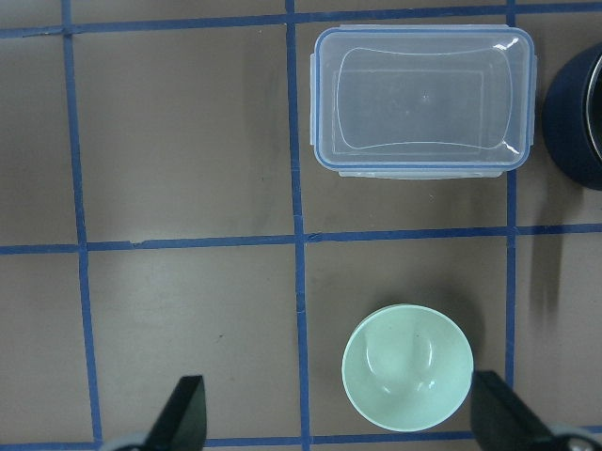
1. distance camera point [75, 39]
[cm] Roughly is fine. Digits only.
48
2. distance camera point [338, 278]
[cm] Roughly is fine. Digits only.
50
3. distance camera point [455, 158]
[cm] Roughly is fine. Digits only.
41
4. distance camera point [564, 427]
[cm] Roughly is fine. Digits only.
51
